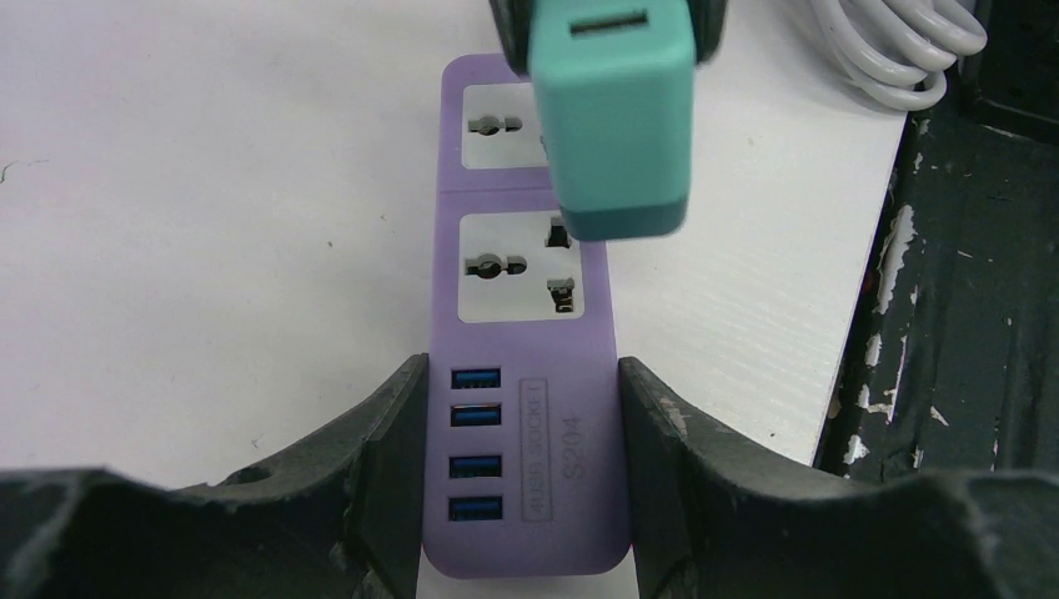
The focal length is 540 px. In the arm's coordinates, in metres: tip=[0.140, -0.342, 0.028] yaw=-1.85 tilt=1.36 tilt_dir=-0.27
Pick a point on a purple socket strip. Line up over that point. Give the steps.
Purple socket strip: at (523, 493)
Going straight down, the gripper lands at: (530, 368)
Error right in the image ≈ -0.001 m
Error up in the image ≈ -0.035 m
Image right, in the arm's axes = (cos(yaw), sin(yaw)) = (cos(-1.85), sin(-1.85)) = (-0.276, -0.961)
Image up, in the arm's axes = (-sin(yaw), cos(yaw)) = (0.961, -0.276)
Move = error right × image right + error up × image up = -0.001 × (-0.276, -0.961) + (-0.035) × (0.961, -0.276) = (-0.033, 0.011) m
New position = tip + move = (0.140, -0.342) + (-0.033, 0.011) = (0.107, -0.331) m
Length of the move = √((-0.033)² + 0.011²) = 0.035 m
Already lined up (within 0.02 m)? 0.035 ≥ 0.02, so no
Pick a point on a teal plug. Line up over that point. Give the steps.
Teal plug: at (612, 46)
Going straight down, the gripper lands at: (530, 368)
Error right in the image ≈ 0.016 m
Error up in the image ≈ 0.019 m
Image right, in the arm's axes = (cos(yaw), sin(yaw)) = (cos(-1.85), sin(-1.85)) = (-0.276, -0.961)
Image up, in the arm's axes = (-sin(yaw), cos(yaw)) = (0.961, -0.276)
Move = error right × image right + error up × image up = 0.016 × (-0.276, -0.961) + 0.019 × (0.961, -0.276) = (0.014, -0.021) m
New position = tip + move = (0.140, -0.342) + (0.014, -0.021) = (0.154, -0.363) m
Length of the move = √(0.014² + (-0.021)²) = 0.025 m
Already lined up (within 0.02 m)? 0.025 ≥ 0.02, so no
